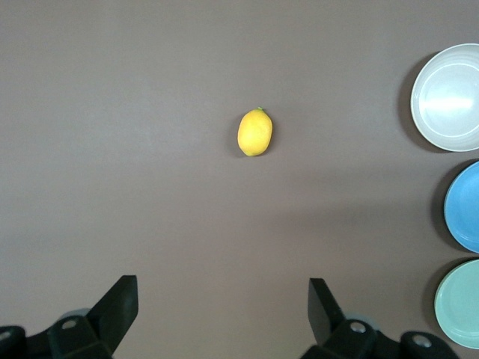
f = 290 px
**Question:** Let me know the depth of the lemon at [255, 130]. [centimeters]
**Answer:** 52.2

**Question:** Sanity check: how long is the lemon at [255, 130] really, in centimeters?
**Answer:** 9.2

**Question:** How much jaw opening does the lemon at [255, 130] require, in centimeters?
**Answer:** 5.9

